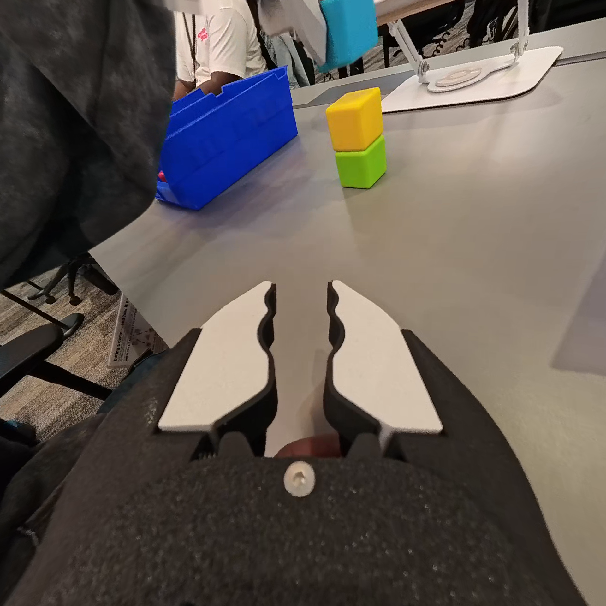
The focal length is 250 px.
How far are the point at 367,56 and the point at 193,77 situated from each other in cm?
342.4

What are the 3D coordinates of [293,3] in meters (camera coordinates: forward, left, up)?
(0.193, 0.007, 0.227)

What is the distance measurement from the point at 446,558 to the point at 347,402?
0.107ft

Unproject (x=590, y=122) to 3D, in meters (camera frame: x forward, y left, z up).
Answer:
(0.244, -0.275, 0.173)

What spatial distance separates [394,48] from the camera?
303.2cm

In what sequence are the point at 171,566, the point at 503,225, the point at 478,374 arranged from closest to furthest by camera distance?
the point at 171,566, the point at 478,374, the point at 503,225

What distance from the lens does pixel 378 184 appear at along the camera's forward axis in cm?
29.6

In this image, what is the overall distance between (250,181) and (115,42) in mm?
214

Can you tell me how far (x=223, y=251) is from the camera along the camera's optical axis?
0.313 metres

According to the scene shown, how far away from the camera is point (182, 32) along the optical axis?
1160 mm

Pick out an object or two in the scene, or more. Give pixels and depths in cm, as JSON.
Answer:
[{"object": "blue bin", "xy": [229, 137], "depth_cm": 40.8}, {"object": "teal cube", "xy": [349, 31], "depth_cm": 20.5}, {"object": "grey table", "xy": [426, 246], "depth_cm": 21.2}, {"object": "green cube", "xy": [360, 162], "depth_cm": 27.5}, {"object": "grey sleeve", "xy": [72, 115], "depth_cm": 24.5}, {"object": "yellow cube", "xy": [356, 119], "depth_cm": 24.6}]

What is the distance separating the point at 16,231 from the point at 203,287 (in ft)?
0.589

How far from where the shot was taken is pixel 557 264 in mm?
165

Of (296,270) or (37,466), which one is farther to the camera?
(37,466)

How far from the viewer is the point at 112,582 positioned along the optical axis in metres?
0.038

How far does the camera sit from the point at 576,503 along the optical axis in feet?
0.329

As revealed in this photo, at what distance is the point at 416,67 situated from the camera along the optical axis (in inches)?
17.15

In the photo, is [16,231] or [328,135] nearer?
[16,231]
